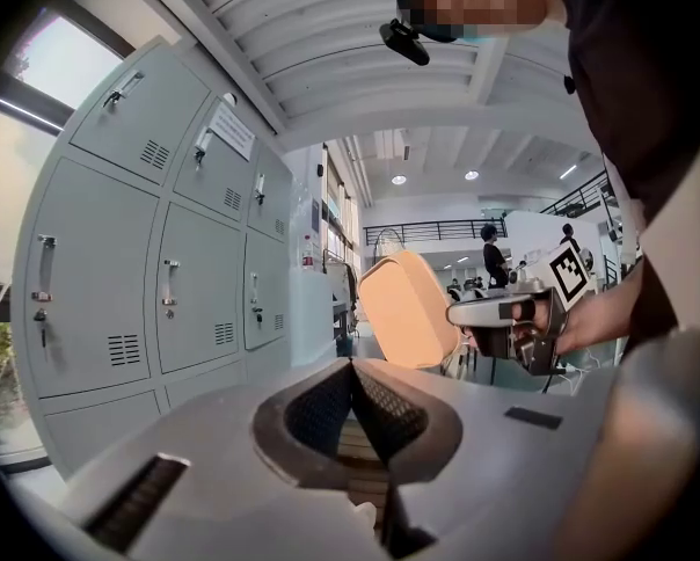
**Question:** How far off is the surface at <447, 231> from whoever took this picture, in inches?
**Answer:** 217.1 in

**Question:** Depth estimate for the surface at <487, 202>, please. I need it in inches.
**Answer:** 198.6 in

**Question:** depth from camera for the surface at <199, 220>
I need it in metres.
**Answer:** 0.397 m

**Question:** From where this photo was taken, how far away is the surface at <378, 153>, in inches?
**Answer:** 158.0 in

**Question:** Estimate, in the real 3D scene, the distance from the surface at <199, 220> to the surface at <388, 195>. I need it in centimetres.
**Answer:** 627.9 cm

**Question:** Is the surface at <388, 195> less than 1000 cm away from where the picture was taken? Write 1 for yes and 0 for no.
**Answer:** 1

